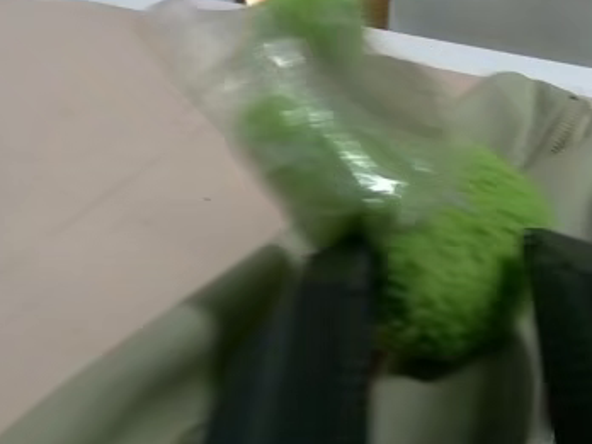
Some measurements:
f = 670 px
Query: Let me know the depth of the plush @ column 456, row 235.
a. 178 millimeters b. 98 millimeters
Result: b
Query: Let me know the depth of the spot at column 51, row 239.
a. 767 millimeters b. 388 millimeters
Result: b
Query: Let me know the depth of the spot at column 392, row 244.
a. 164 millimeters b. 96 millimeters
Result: b
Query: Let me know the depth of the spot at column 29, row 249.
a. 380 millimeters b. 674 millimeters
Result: a
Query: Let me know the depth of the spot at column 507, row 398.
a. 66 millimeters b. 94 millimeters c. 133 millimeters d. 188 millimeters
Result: b
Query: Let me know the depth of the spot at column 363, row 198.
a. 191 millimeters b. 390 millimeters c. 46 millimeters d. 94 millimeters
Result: d
